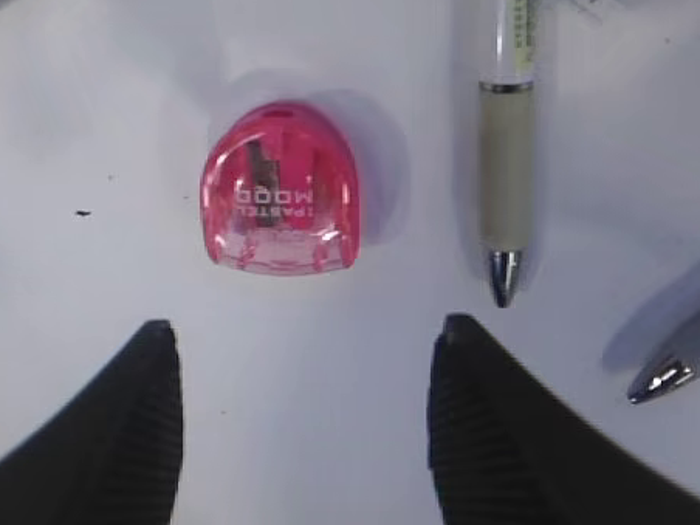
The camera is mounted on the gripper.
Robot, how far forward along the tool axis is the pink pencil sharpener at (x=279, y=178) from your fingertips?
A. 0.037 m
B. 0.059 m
B. 0.059 m
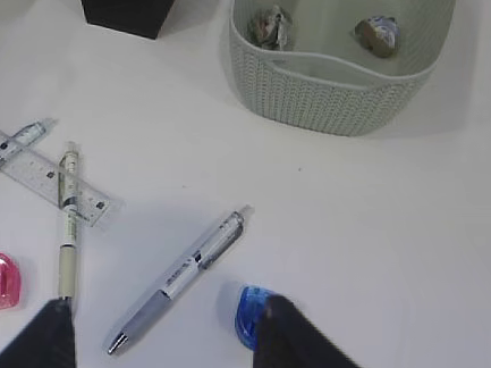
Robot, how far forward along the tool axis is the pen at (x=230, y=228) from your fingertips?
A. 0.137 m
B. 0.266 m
B. 0.266 m
